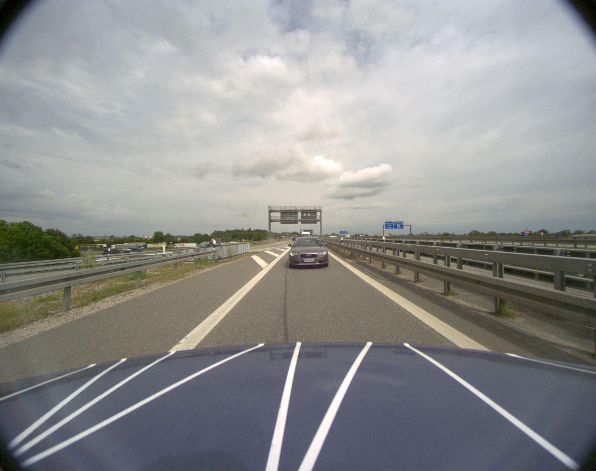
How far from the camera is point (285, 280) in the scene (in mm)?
7761

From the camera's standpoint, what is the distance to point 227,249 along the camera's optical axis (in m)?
14.5

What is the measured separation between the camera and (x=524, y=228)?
47220 mm

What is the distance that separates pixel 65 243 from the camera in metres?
79.9

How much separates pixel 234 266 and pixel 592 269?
1191 centimetres

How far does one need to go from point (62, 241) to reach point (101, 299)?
360 feet

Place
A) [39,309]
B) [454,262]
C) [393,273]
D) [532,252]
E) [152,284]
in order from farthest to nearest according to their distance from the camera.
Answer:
[532,252] → [393,273] → [152,284] → [39,309] → [454,262]

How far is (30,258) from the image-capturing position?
6660 cm

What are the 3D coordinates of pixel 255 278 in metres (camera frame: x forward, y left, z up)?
(8.37, 1.77, -1.61)

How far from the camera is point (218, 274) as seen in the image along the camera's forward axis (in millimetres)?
9453

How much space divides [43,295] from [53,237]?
4049 inches

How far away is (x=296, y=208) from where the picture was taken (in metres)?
63.9

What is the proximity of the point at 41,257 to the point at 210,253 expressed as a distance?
318ft

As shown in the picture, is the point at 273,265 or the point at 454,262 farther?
the point at 273,265

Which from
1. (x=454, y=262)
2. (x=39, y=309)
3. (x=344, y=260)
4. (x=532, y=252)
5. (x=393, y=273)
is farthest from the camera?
(x=532, y=252)

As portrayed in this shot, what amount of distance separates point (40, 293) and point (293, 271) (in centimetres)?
734

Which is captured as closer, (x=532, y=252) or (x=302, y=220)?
(x=532, y=252)

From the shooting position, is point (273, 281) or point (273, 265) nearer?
point (273, 281)

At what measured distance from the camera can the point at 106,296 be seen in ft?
20.5

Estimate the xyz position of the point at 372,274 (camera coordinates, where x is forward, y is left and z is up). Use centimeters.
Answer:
(877, -309, -152)

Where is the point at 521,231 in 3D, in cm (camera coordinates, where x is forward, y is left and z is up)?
(4781, -5074, 157)

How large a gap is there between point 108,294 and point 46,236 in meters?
98.6

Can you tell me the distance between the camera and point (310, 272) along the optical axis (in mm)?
9670
